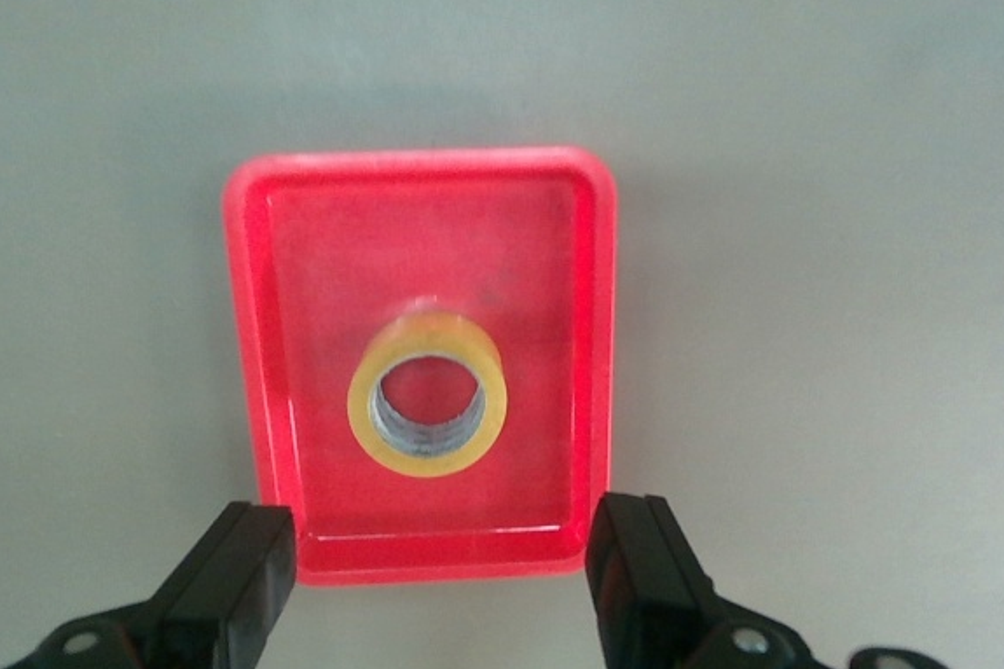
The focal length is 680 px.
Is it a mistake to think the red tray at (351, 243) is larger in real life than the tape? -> no
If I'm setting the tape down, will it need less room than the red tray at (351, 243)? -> yes
